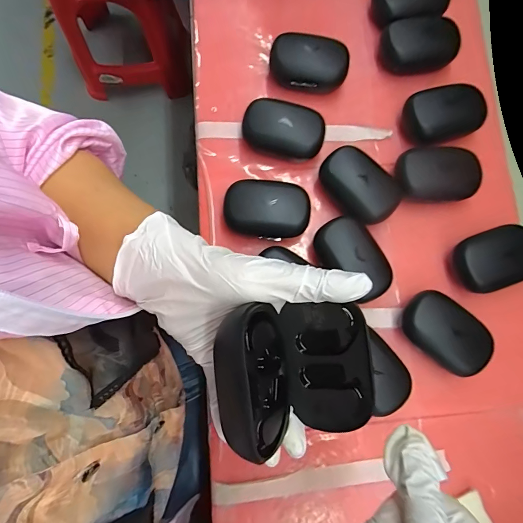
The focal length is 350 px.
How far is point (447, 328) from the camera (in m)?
0.322
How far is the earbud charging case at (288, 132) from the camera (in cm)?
37.3
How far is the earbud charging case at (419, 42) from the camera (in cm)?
39.8
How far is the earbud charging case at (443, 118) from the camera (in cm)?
38.3
